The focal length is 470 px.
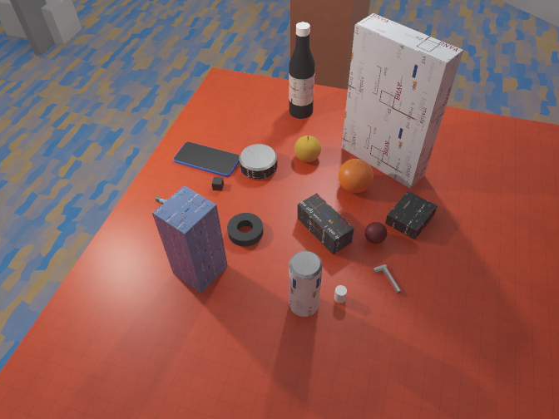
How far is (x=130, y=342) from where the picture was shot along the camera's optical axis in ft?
2.661

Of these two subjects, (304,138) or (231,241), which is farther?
(304,138)

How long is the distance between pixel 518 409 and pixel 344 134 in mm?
628

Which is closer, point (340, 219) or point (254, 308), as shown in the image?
point (254, 308)

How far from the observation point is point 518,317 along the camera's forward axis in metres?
0.829

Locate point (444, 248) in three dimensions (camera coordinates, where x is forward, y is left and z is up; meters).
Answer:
(0.926, -0.321, -0.075)

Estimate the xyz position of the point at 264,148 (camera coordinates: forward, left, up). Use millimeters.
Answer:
(1067, 35, 137)

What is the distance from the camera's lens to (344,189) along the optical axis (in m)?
1.010

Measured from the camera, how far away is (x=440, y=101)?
34.20 inches

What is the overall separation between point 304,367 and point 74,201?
1681mm

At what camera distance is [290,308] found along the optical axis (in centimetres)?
83.8

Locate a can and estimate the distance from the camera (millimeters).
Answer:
(304, 283), 745 millimeters

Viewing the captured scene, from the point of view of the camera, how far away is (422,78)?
2.765 feet

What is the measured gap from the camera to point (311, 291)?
2.521ft

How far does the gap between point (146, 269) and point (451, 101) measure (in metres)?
2.117

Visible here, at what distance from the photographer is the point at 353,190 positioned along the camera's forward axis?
3.258 ft

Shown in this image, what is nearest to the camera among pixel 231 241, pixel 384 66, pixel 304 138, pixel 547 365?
pixel 547 365

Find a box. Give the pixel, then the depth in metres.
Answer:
(411, 214), 0.943 metres

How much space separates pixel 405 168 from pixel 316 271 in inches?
15.01
